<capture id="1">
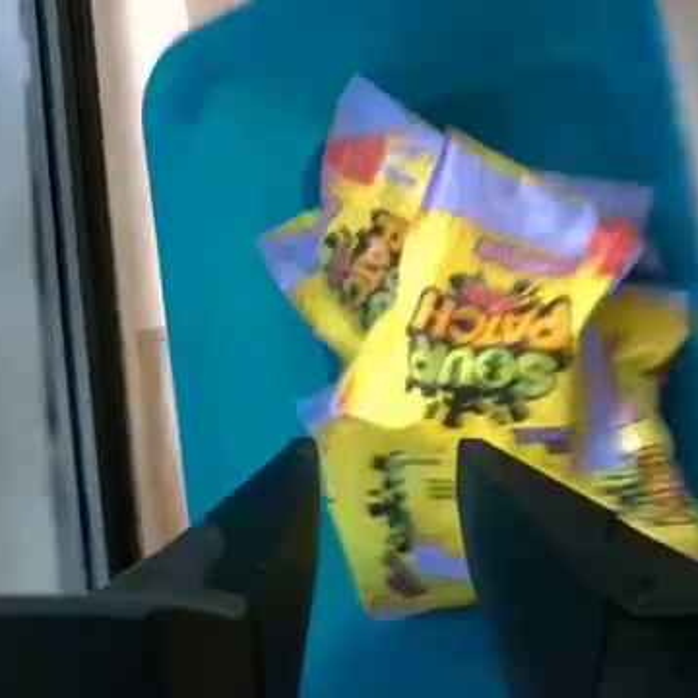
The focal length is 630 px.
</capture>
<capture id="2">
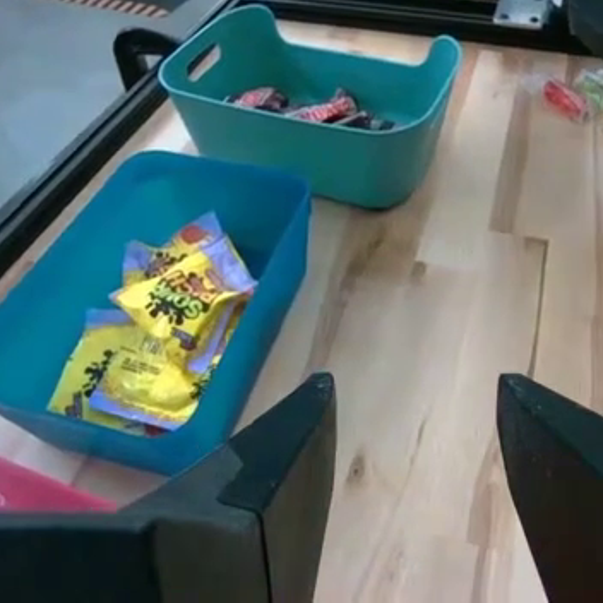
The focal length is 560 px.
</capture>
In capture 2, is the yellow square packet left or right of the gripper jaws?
Left.

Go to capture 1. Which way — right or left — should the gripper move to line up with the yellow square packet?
Right.

